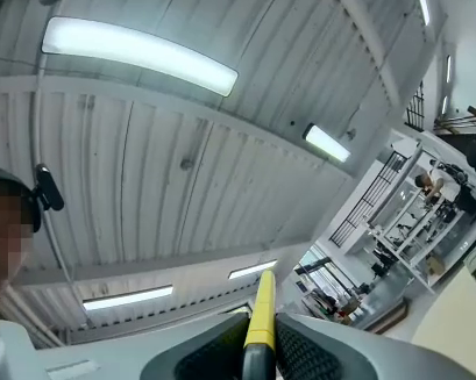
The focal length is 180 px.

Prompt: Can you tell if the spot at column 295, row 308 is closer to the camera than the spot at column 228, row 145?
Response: No.

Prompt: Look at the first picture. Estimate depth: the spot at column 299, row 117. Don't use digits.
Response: Seven feet.

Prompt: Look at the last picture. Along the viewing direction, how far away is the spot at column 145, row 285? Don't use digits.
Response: Eight feet.

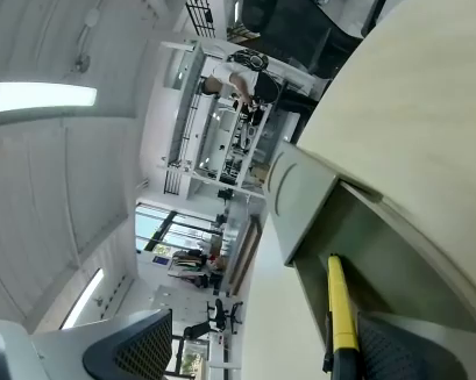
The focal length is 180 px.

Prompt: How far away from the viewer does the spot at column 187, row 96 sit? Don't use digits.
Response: Nine feet.

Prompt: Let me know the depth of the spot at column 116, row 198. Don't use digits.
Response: Ten feet.

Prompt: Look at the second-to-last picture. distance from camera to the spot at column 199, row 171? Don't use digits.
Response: Six feet.

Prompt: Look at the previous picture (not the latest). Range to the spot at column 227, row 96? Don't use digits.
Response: Four feet.

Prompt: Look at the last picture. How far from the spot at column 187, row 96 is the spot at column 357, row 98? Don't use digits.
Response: Ten feet.

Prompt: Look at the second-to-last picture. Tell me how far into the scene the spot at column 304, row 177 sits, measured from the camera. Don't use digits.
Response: Nine feet.

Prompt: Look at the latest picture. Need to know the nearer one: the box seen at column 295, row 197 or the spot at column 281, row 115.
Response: The box seen at column 295, row 197.

